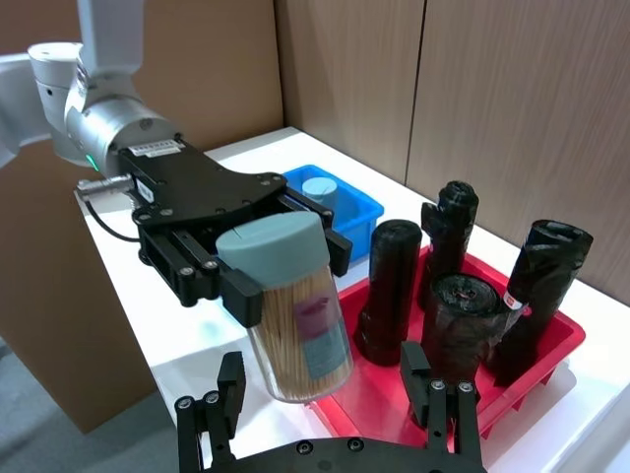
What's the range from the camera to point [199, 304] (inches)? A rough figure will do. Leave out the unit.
19
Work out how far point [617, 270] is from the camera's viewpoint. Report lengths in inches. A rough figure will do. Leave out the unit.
18
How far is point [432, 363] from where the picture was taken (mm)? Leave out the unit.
296
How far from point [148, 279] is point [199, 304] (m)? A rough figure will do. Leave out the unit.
0.10
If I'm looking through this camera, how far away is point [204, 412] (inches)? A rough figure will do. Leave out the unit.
6
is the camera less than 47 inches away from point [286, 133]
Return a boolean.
true
